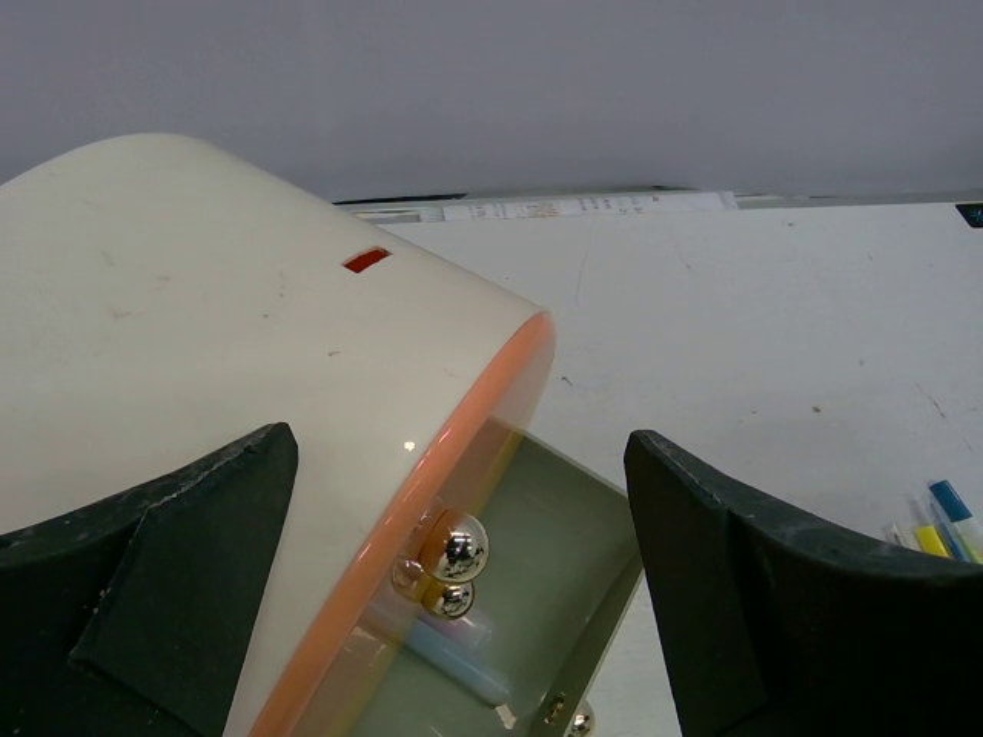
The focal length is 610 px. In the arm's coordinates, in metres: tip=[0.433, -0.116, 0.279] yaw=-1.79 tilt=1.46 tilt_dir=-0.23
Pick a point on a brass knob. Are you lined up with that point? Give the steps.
Brass knob: pixel (446, 599)
Spot straight below the gripper: (454, 457)
Error right in the image ≈ 0.008 m
Error up in the image ≈ -0.013 m
Image right, in the arm's axes = (cos(yaw), sin(yaw)) = (cos(-1.79), sin(-1.79)) = (-0.217, -0.976)
Image up, in the arm's axes = (-sin(yaw), cos(yaw)) = (0.976, -0.217)
Move = error right × image right + error up × image up = 0.008 × (-0.217, -0.976) + (-0.013) × (0.976, -0.217) = (-0.014, -0.005) m
Goal = tip + move = (0.433, -0.116) + (-0.014, -0.005) = (0.419, -0.121) m
Distance to move = √((-0.014)² + (-0.005)²) = 0.015 m
Lined up (within 0.02 m)? 0.015 < 0.02, so yes
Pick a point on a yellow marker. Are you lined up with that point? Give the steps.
Yellow marker: pixel (926, 536)
Spot straight below the gripper: (454, 457)
Error right in the image ≈ 0.366 m
Error up in the image ≈ 0.071 m (measured in the arm's xy plane; from this camera angle, the point appears below the landing spot)
Image right, in the arm's axes = (cos(yaw), sin(yaw)) = (cos(-1.79), sin(-1.79)) = (-0.217, -0.976)
Image up, in the arm's axes = (-sin(yaw), cos(yaw)) = (0.976, -0.217)
Move = error right × image right + error up × image up = 0.366 × (-0.217, -0.976) + 0.071 × (0.976, -0.217) = (-0.010, -0.373) m
Goal = tip + move = (0.433, -0.116) + (-0.010, -0.373) = (0.423, -0.489) m
Distance to move = √((-0.010)² + (-0.373)²) = 0.373 m
Lined up (within 0.02 m)? 0.373 ≥ 0.02, so no
